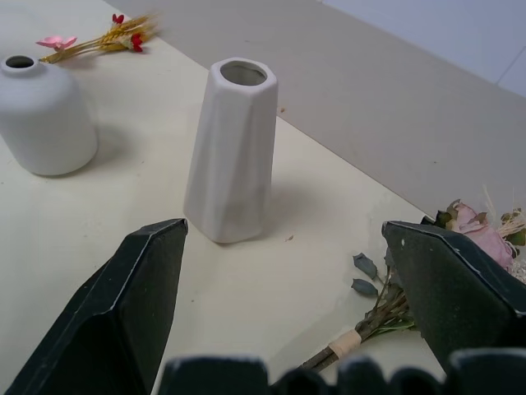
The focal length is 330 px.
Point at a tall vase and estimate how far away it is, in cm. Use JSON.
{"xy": [232, 151], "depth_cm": 21.9}
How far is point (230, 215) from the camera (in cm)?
25.3
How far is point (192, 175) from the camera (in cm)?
24.9
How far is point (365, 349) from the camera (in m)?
0.237
